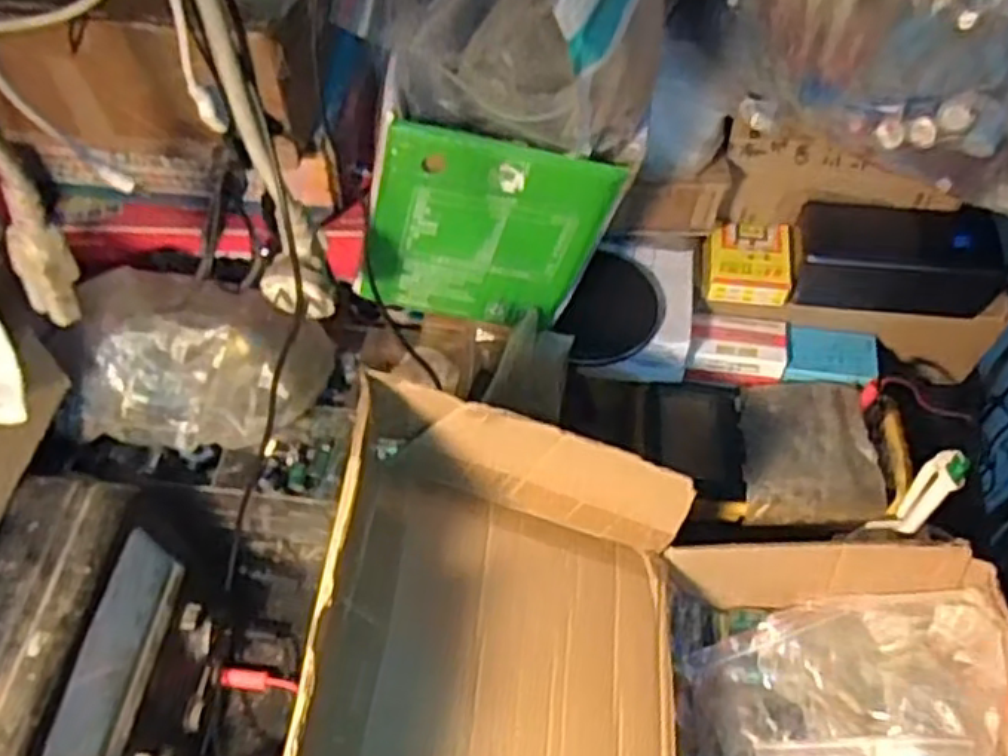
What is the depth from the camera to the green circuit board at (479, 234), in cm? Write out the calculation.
Edge pixels: (373, 192), (604, 236)
Real span across the view: about 13.0 cm
Apparent span = sqrt((604 - 373)^2 + (236 - 192)^2) = 235 px
Focal length: about 880 px
Depth = focal length * real span / apparent span = 880 * 13.0 / 235 = 48.7 cm
